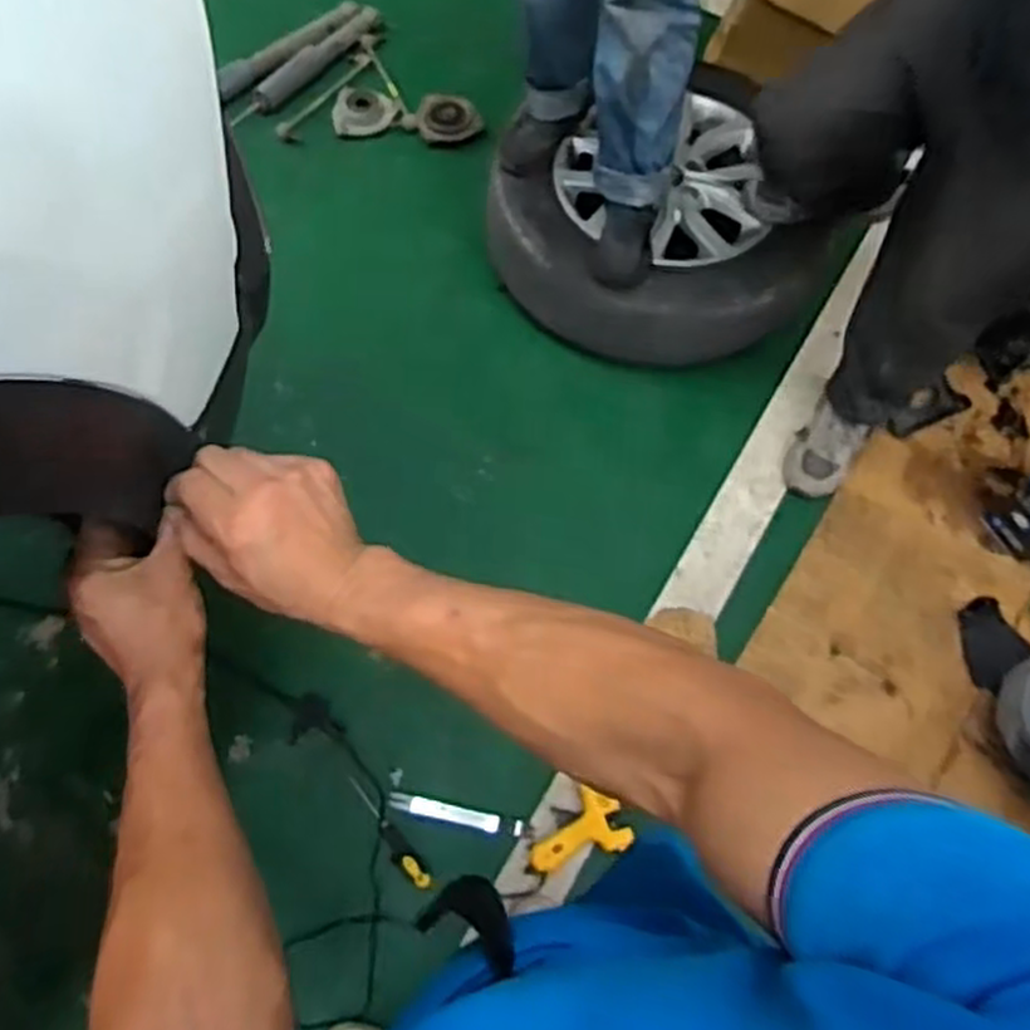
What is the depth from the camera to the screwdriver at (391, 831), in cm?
151.3
